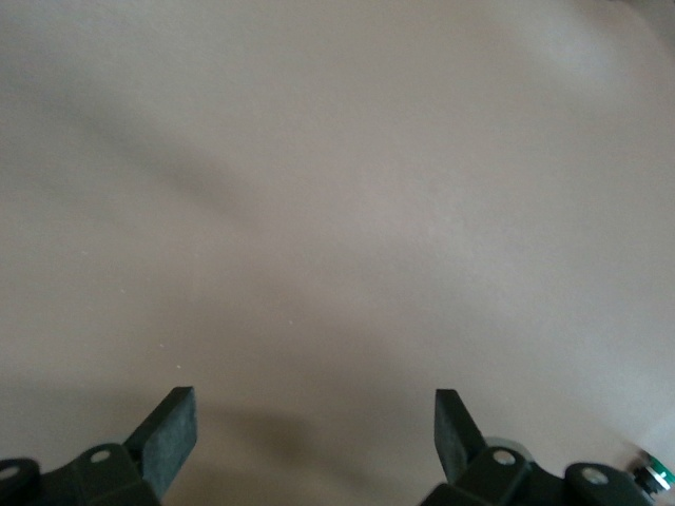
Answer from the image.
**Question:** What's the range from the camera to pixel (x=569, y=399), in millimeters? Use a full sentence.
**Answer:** In camera coordinates, pixel (x=569, y=399) has a depth of 460mm.

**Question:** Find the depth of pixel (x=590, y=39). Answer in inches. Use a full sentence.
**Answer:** Looking through the camera, pixel (x=590, y=39) is about 13.7in away.

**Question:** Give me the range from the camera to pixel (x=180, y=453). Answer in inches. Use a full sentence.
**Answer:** Pixel (x=180, y=453) has a depth from the camera of 5.4in.

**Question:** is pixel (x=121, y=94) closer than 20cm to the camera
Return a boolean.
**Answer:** False

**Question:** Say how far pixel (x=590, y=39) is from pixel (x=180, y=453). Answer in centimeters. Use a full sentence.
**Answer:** A string stretched from pixel (x=590, y=39) to pixel (x=180, y=453) would measure 42.4cm.

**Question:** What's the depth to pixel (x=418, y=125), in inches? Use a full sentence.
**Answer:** The z-distance from the camera to pixel (x=418, y=125) is 13.6in.

